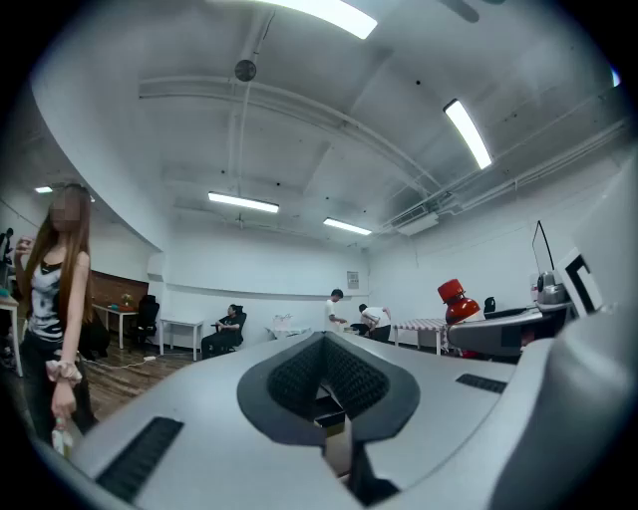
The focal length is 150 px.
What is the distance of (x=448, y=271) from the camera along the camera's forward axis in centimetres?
303.6

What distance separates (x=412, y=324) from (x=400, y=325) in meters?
0.27

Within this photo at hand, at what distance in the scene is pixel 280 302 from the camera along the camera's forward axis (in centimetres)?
389.3

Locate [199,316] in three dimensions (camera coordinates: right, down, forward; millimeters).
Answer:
(-2905, 1458, 2888)

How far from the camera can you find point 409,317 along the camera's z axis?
3726 mm

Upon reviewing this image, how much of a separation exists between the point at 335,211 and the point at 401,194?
1728mm

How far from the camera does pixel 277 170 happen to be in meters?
2.65

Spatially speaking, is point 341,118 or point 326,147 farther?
point 326,147

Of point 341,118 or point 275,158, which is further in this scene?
point 275,158

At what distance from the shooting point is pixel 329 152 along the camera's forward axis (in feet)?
7.54

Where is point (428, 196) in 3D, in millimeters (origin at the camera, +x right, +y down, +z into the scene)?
(2470, -1366, 2956)

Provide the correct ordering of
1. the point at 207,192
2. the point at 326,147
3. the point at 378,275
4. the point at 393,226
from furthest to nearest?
1. the point at 378,275
2. the point at 393,226
3. the point at 207,192
4. the point at 326,147

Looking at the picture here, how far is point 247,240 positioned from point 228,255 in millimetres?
645

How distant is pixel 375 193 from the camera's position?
330.6cm

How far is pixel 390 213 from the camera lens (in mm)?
4010

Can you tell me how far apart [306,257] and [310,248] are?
32.7cm

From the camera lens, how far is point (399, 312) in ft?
13.23
